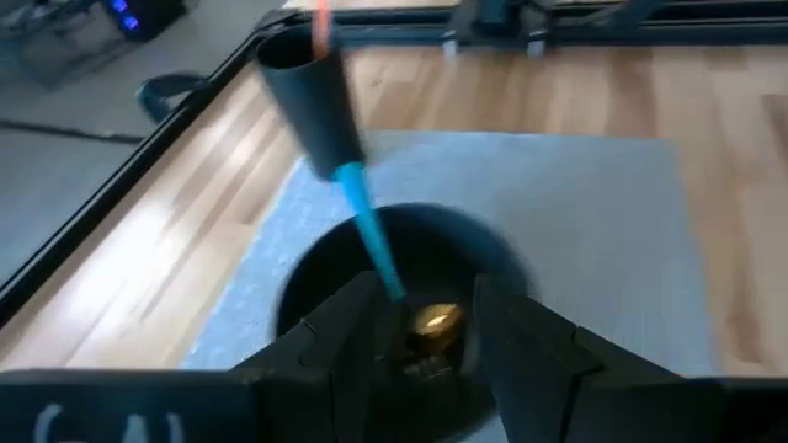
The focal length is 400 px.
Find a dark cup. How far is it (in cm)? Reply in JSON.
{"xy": [304, 79], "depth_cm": 31.0}
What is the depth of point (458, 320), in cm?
26.9
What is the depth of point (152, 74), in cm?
272.7
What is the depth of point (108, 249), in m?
0.407
